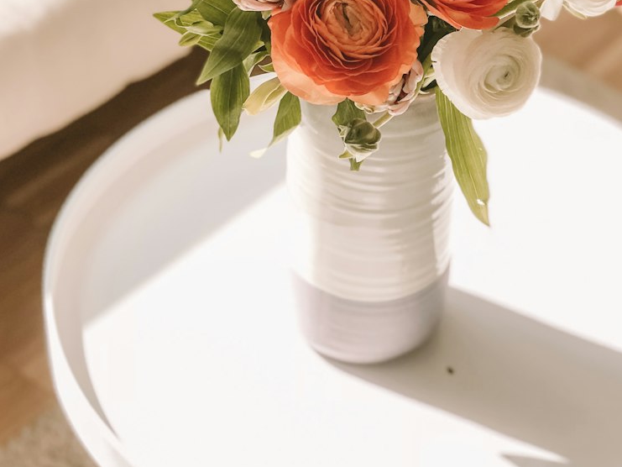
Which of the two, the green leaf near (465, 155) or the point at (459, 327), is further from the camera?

the point at (459, 327)

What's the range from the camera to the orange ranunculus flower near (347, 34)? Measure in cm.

around 115 centimeters

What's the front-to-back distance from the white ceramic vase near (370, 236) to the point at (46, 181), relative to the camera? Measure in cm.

around 81 centimeters

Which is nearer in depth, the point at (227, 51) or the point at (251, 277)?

the point at (227, 51)

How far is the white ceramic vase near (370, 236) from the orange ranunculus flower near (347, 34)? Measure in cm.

around 24 centimeters

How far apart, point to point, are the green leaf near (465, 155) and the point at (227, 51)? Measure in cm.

around 18 centimeters

